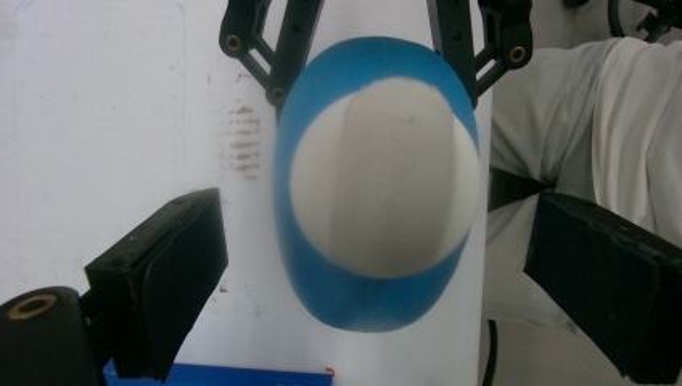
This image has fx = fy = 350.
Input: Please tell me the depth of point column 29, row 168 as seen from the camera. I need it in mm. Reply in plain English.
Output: Point column 29, row 168 has a depth from the camera of 357 millimeters.
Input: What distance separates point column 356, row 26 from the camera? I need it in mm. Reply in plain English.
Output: The depth at point column 356, row 26 is 334 millimeters.
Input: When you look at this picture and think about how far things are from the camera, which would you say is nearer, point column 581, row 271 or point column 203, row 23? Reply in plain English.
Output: In the comparison between point column 581, row 271 and point column 203, row 23, the closer to the camera is point column 581, row 271.
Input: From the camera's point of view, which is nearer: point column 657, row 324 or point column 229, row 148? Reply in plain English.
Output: Point column 657, row 324 and point column 229, row 148 differ in depth, and the closer of them is point column 657, row 324.
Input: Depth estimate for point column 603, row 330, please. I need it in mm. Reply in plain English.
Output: Measured from the camera, point column 603, row 330 is 71 millimeters away.
